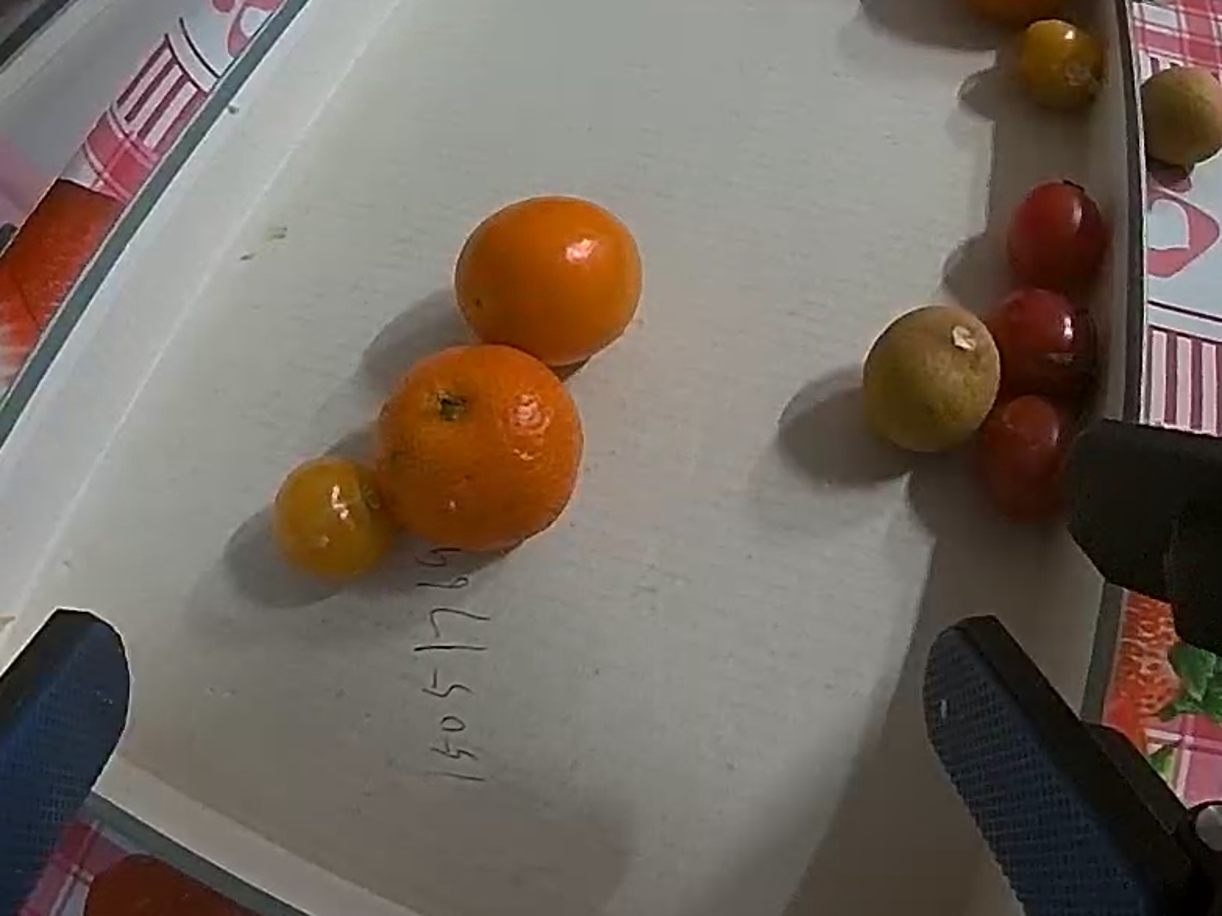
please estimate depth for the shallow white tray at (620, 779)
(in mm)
approx. 157 millimetres

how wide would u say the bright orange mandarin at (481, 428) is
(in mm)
approx. 37 millimetres

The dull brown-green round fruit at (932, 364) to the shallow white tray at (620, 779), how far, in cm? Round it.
approx. 9 centimetres

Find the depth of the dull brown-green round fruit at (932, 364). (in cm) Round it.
approx. 16 centimetres

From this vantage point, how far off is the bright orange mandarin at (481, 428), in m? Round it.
approx. 0.16 metres

